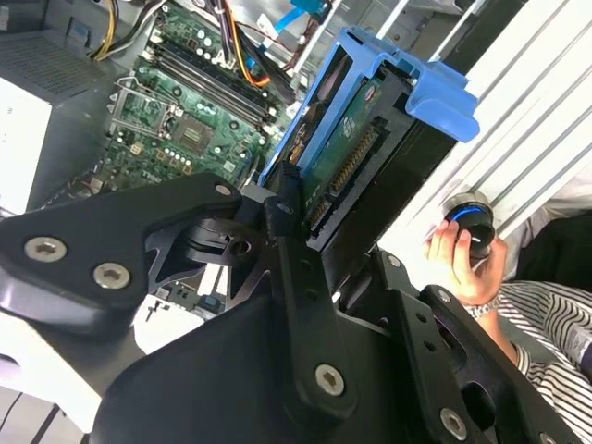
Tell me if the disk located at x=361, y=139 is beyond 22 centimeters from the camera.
No
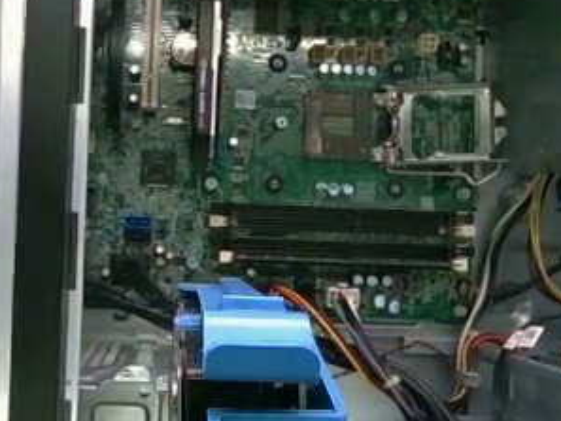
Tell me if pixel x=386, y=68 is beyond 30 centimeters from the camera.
Yes
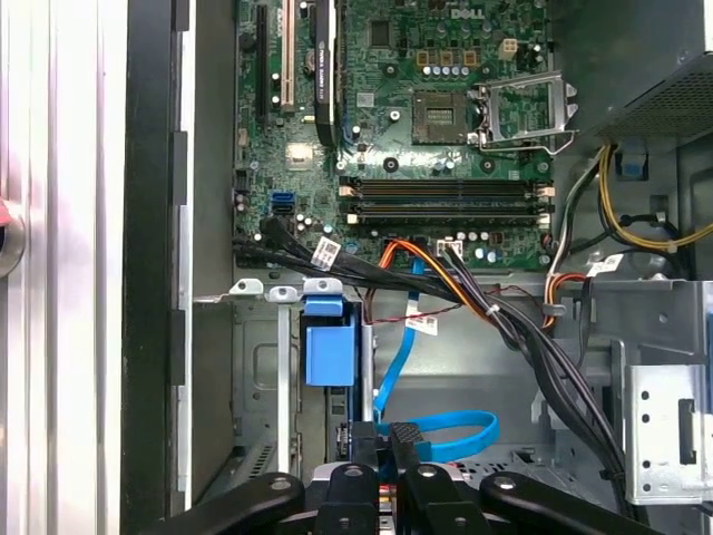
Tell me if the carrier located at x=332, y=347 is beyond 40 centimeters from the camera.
No
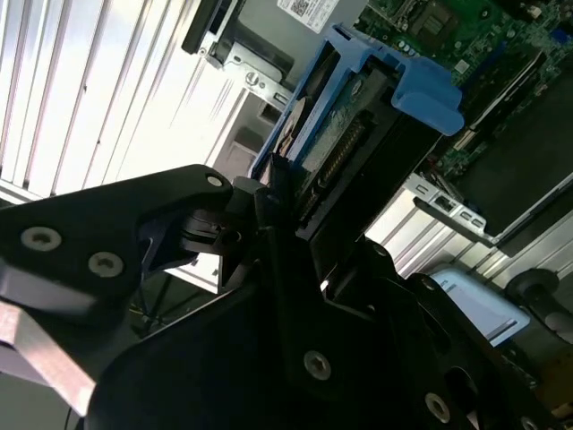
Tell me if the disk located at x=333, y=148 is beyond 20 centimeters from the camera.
No
